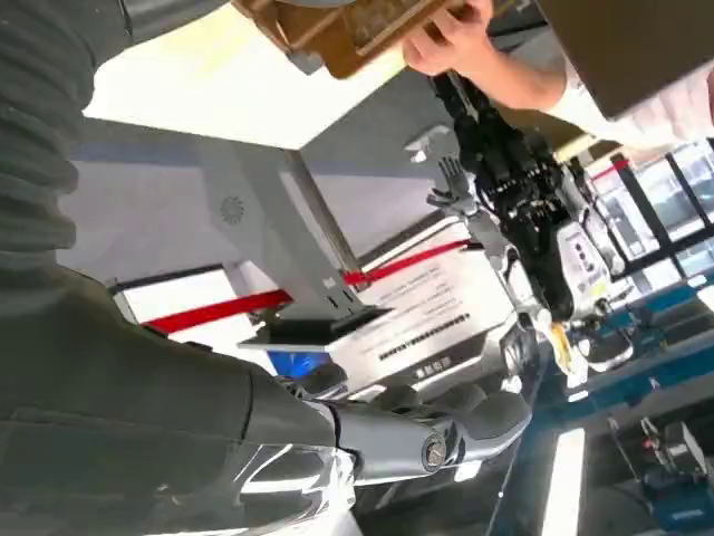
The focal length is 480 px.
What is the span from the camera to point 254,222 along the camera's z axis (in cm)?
152.6

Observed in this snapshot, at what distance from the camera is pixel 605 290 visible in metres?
1.861

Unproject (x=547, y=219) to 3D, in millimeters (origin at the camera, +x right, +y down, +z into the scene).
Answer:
(805, -205, 1977)

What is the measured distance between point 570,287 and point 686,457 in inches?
32.36

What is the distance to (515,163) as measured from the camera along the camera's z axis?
2.046 metres

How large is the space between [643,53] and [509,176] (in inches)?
72.52

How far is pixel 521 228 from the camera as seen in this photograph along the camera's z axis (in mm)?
1964

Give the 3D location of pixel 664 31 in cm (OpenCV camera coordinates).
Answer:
(16.2, -12.5, 24.0)

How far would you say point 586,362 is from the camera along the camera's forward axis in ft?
6.534

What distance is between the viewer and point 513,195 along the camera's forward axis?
1985mm

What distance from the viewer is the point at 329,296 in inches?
58.48

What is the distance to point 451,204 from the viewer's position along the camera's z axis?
1971 millimetres

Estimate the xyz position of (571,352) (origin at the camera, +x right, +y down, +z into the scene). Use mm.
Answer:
(907, 356, 1958)

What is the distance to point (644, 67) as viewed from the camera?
0.244 m
